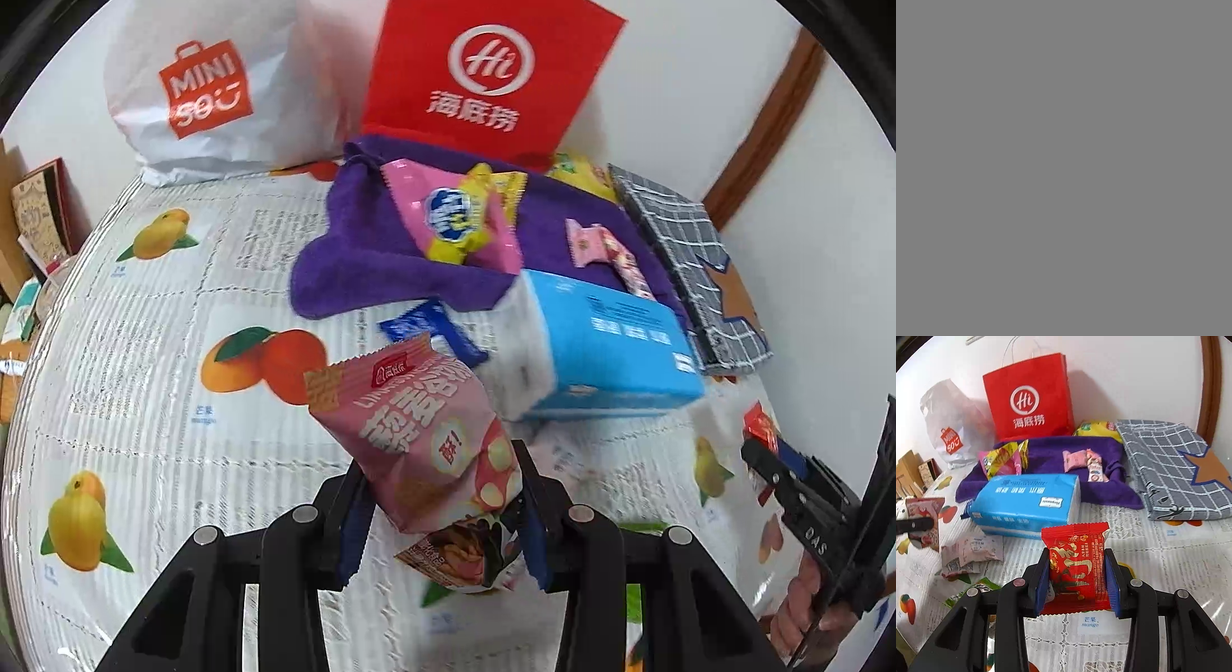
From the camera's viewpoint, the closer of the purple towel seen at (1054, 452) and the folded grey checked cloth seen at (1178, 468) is the folded grey checked cloth.
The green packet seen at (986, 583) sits 0.177 meters from the camera.
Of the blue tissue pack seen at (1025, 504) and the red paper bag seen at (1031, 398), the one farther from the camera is the red paper bag.
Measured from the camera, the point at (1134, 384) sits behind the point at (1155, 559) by 0.183 meters.
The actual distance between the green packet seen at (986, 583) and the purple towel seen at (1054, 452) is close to 0.338 meters.
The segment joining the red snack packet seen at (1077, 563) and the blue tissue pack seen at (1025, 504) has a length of 0.117 meters.
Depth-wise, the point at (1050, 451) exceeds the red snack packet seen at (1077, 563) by 0.310 meters.
